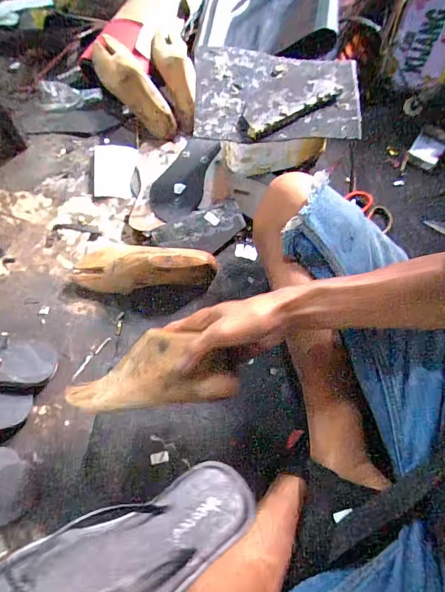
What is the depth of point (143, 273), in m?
0.57
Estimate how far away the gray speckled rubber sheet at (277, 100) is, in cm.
63.6
